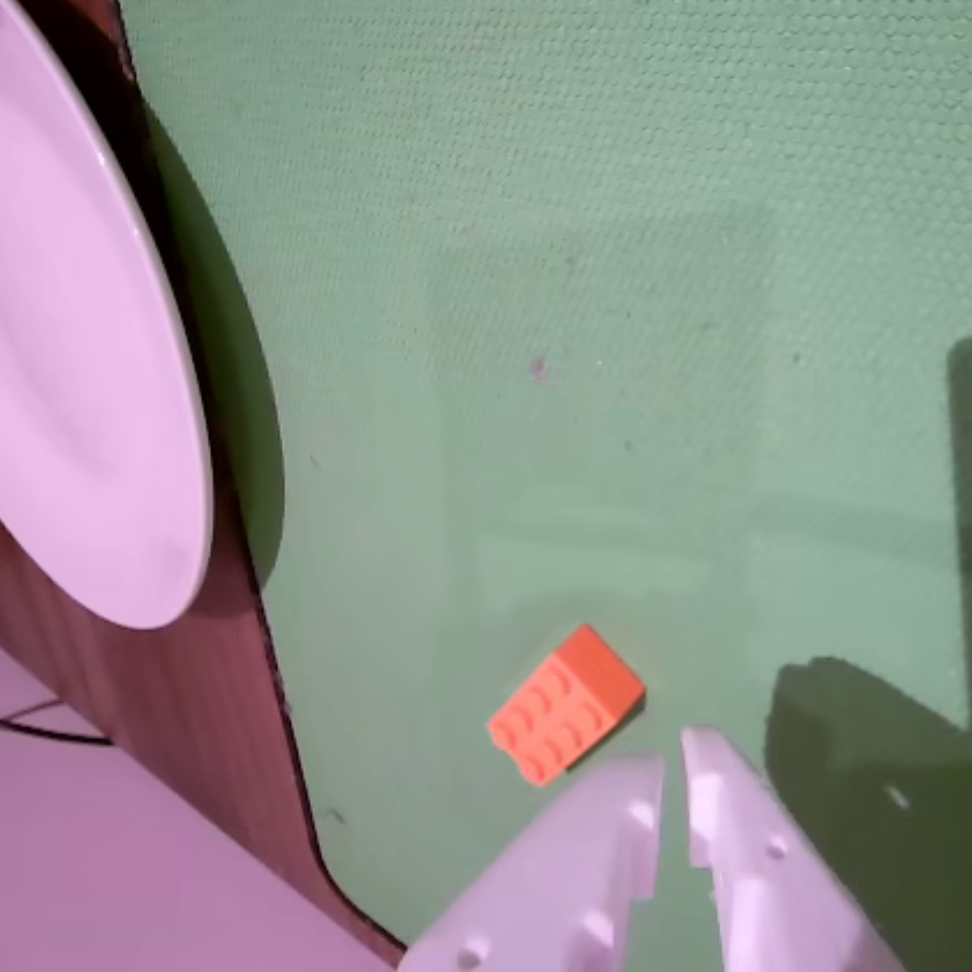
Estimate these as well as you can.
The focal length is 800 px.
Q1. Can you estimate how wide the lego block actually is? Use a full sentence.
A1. The lego block is roughly 1.8 cm across.

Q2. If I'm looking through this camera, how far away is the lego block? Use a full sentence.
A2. The distance from the camera to the lego block is 15.2 cm.

